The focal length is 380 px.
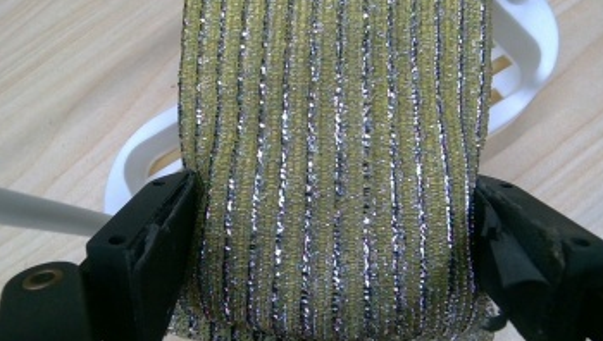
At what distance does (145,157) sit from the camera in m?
0.138

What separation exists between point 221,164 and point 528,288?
6.8 cm

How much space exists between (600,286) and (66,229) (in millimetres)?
116

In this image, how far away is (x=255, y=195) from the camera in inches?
3.35

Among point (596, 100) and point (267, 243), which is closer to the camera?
point (267, 243)

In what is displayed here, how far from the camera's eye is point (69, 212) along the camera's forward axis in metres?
0.094

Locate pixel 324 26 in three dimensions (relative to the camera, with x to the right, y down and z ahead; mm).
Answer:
(5, -34, 89)

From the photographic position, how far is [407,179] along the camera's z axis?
3.31 inches

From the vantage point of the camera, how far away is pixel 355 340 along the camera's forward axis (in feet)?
0.266

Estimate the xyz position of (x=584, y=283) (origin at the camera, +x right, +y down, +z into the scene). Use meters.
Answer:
(0.048, 0.019, 0.063)

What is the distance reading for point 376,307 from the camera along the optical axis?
8.2 cm

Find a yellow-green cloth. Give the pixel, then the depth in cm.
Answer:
(335, 159), 8.5 cm

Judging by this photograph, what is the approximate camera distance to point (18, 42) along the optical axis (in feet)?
0.609

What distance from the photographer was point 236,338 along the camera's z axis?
0.088 meters

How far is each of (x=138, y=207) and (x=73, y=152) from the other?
0.114 m

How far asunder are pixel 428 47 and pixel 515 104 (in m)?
0.060

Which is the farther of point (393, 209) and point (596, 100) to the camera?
point (596, 100)
